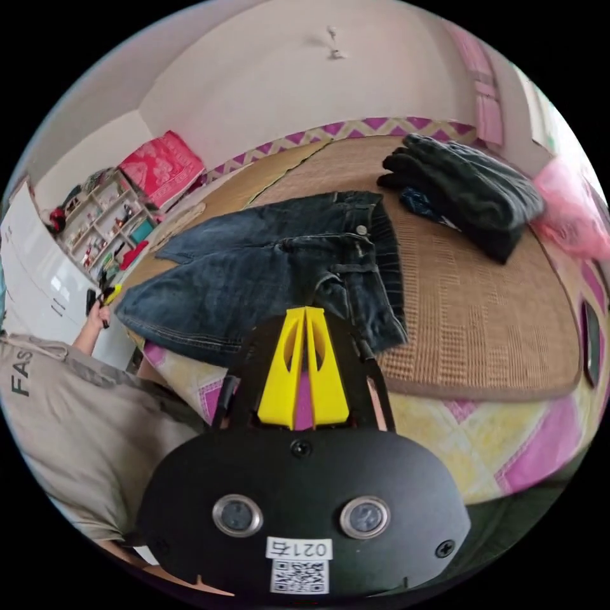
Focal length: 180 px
1. The blue jeans seen at (x=273, y=279) and pixel (x=194, y=189): which is further from the camera?
Pixel (x=194, y=189)
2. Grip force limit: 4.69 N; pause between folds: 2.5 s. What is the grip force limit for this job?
The grip force limit is 4.69 N.
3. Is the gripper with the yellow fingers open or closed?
The gripper looks nearly closed, with its fingertips close together.
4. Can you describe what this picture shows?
A fisheye view over a black gripper with yellow fingers shows clothes laid out on a bed, with a person at the left and shelves in the background.
5. Depth to pixel (x=466, y=324), please.
27.3 cm
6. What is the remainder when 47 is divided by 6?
The remainder is 5.
7. Is pixel (x=449, y=348) less than 10 cm from the camera?
Nope
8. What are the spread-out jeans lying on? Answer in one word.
Mat
9. Give me the range from the camera to pixel (x=221, y=342).
41.3 cm
